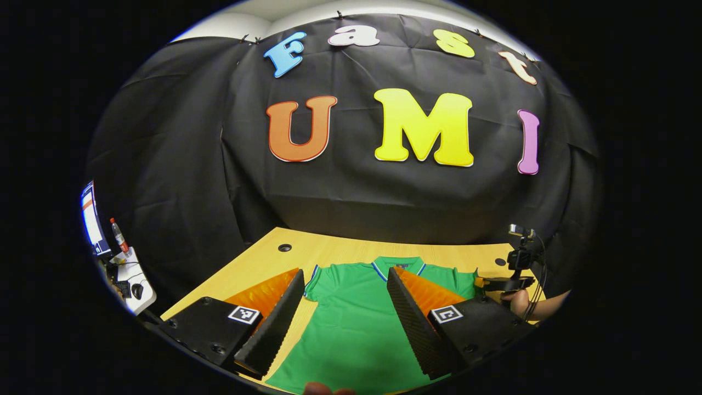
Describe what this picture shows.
A fisheye view shows a gripper's two jaws over a garment laid flat, with colourful letters hung on a dark cloth backdrop behind it.

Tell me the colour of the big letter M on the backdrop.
The big letter M is yellow.

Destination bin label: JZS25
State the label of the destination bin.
JZS25

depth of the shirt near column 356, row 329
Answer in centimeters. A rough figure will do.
28

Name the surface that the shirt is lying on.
A light wooden table

